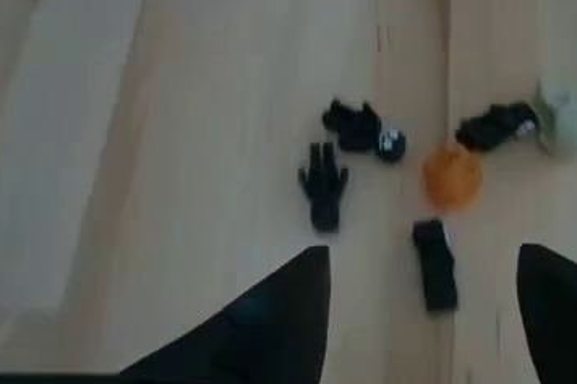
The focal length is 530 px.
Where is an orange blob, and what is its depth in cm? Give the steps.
Position in the image: (454, 164)
Opposite edges: (425, 191), (480, 163)
Size in pixels = sqrt((480 - 425)^2 + (191 - 163)^2) = 62 px
Physical size ≈ 2.3 cm
Depth = focal length * physical size / size in pixels = 530 * 2.3 / 62 = 19.7 cm
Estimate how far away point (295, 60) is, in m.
0.229
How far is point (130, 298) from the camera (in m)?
0.192
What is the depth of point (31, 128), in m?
0.212
